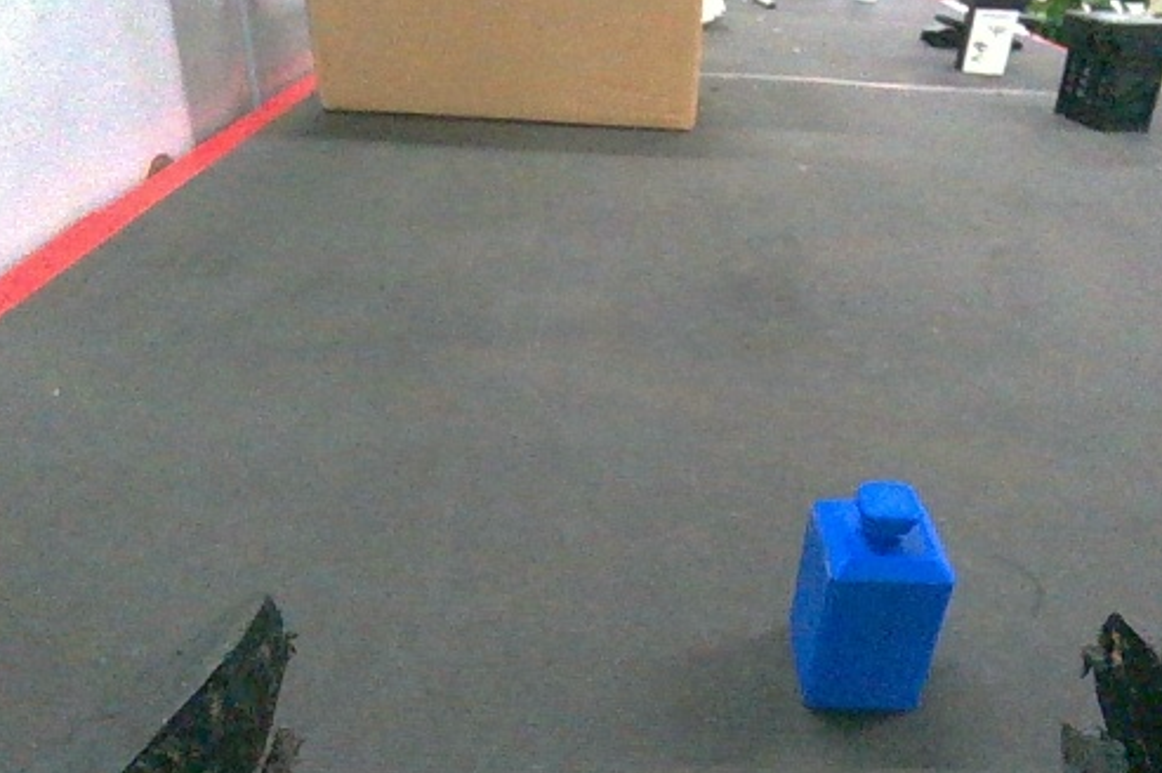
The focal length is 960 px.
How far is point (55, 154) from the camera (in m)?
0.789
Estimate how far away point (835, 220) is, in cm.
88.6
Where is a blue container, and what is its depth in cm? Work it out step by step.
Location: (875, 576)
Edges: (798, 586), (943, 610)
Size in the image = sqrt((943 - 798)^2 + (610 - 586)^2) = 147 px
Actual size: about 5.4 cm
Depth = focal length * actual size / size in the image = 960 * 5.4 / 147 = 35.3 cm
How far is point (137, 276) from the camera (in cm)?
71.8
